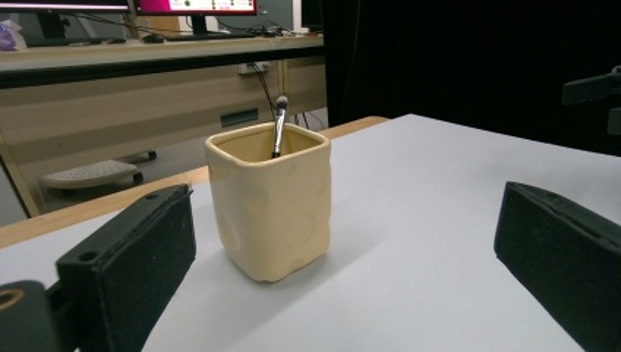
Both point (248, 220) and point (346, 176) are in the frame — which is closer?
point (248, 220)

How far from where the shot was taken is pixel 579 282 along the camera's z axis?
0.217ft

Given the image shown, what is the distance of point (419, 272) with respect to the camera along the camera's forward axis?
269mm

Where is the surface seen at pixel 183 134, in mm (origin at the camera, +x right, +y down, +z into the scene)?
(-587, -191, 1461)

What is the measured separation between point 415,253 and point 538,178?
25.2 centimetres

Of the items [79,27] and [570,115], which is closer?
[570,115]

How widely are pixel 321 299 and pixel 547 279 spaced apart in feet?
0.625

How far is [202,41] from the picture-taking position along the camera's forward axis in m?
1.434

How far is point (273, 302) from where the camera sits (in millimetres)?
242

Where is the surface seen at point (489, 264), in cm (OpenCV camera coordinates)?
(15.5, 7.7, 27.4)

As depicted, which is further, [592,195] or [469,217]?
[592,195]

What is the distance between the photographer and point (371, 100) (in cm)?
166.0

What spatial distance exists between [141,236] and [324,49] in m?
1.493

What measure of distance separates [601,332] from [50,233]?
42.5 cm

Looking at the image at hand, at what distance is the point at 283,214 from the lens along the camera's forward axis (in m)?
0.231

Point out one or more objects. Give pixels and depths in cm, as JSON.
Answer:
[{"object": "thin brush", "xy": [280, 125], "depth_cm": 28.5}]

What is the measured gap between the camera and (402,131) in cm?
60.5

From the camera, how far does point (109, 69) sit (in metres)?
0.920
